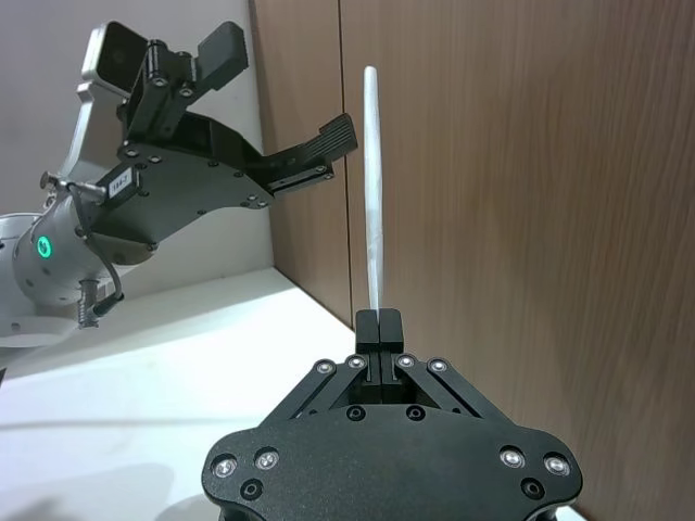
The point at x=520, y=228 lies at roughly 37.8 centimeters from the camera.
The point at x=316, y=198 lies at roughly 73.4 centimeters from the camera.
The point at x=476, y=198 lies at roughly 41.7 centimeters from the camera.
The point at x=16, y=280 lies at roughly 28.9 centimeters from the camera.
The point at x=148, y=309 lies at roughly 82.2 centimeters from the camera.
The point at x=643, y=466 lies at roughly 32.0 centimeters from the camera.
